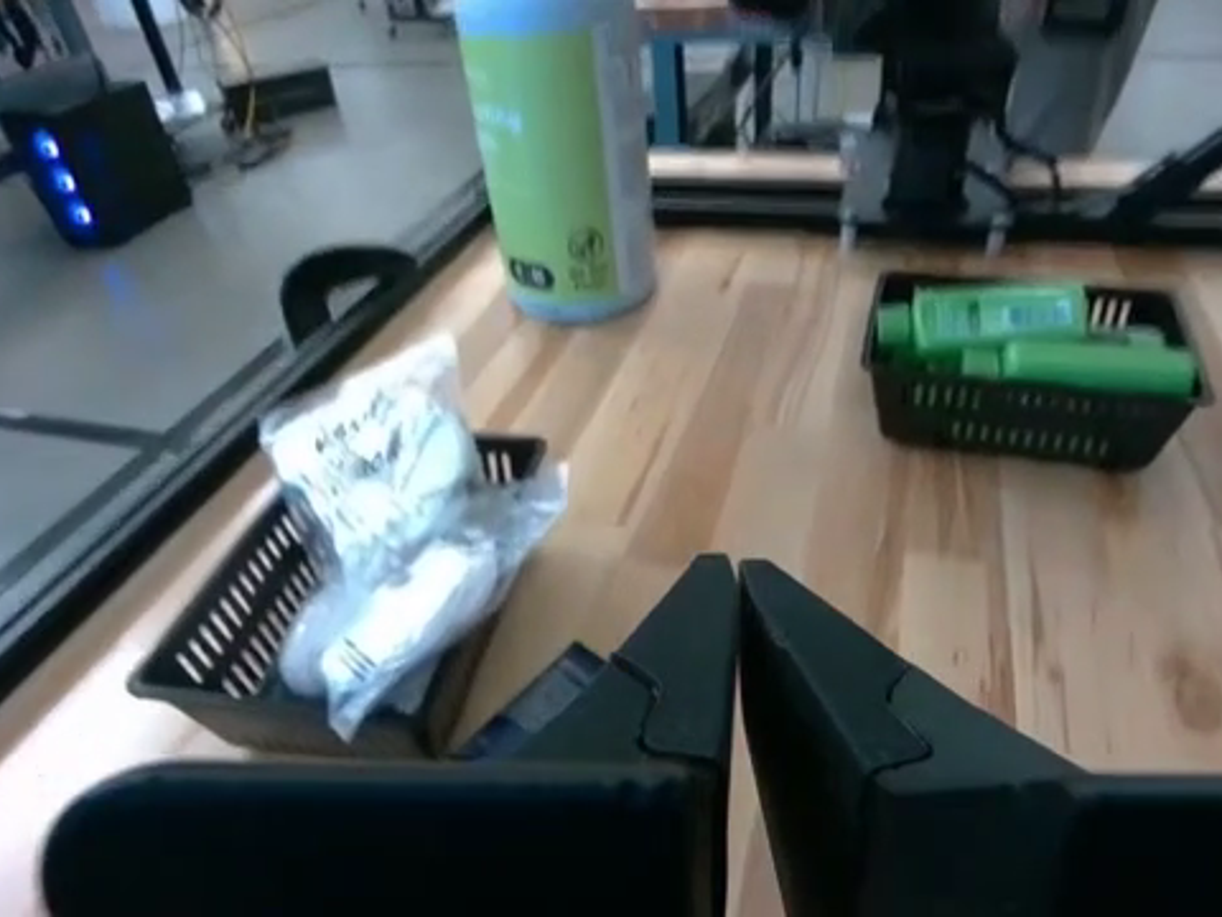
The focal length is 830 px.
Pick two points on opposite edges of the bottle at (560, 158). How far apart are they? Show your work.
Real size ~ 10.4 cm
Edges: (484, 165), (644, 151)
Size in pixels = sqrt((644 - 484)**2 + (165 - 151)**2) = 161 px
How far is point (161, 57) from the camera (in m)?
3.996
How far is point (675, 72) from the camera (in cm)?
181.2
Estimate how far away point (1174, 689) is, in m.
0.314
